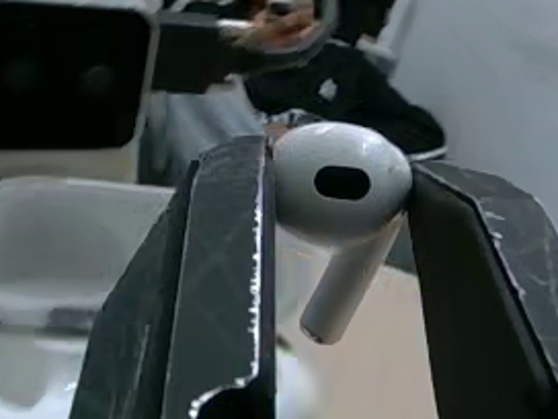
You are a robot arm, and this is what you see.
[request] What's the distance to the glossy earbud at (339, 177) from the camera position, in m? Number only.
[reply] 0.098
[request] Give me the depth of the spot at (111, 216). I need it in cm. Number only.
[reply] 16.9
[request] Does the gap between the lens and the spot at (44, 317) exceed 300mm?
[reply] No.
